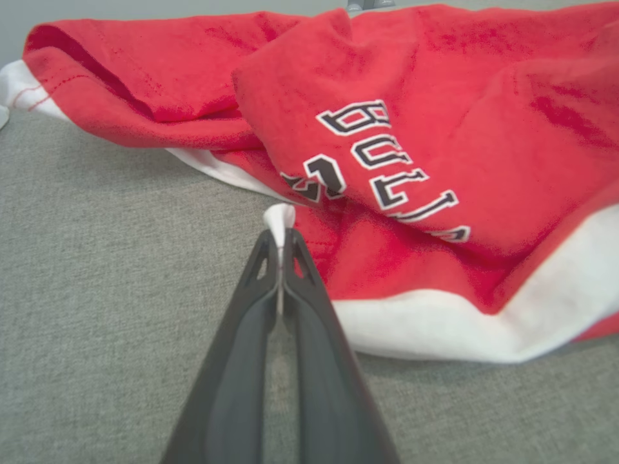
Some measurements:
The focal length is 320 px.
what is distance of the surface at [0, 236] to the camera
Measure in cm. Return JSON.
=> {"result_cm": 13.0}
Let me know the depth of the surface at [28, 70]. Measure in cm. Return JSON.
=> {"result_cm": 11.1}
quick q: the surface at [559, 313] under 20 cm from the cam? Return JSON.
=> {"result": true}
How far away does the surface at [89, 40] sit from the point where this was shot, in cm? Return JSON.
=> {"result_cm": 12.6}
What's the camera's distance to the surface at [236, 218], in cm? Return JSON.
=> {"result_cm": 13.9}
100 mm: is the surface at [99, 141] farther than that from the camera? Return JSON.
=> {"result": true}
